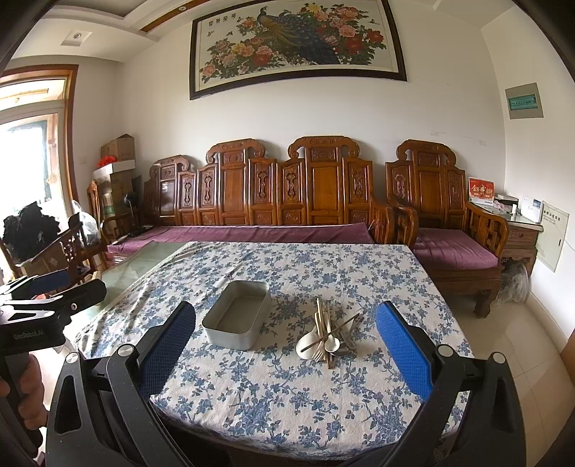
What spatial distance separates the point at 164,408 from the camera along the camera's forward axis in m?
0.28

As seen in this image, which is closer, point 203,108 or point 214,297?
point 214,297

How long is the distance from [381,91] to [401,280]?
1428 millimetres

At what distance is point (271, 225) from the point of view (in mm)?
1652

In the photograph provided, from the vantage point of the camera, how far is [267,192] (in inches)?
64.01

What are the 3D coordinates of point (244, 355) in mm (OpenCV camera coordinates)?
(-91, 243, 427)

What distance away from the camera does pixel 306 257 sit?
85.0 cm

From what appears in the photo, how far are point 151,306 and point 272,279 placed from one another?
408 mm

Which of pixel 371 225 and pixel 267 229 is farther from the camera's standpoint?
pixel 267 229

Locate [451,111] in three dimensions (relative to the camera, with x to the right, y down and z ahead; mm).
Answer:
(1300, -1031, 1147)

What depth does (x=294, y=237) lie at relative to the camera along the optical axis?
134.8 centimetres

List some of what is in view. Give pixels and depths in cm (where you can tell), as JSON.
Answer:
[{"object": "carved wooden sofa", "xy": [288, 190], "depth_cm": 159.3}, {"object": "framed peacock painting", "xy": [298, 45]}, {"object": "doorway", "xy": [29, 151]}]

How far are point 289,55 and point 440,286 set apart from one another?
186.9 centimetres

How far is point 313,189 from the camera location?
1551 mm

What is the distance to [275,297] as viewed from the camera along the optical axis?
0.63m

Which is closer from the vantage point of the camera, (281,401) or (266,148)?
(281,401)

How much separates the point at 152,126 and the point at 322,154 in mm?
1691

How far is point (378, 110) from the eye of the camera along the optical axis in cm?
131.8
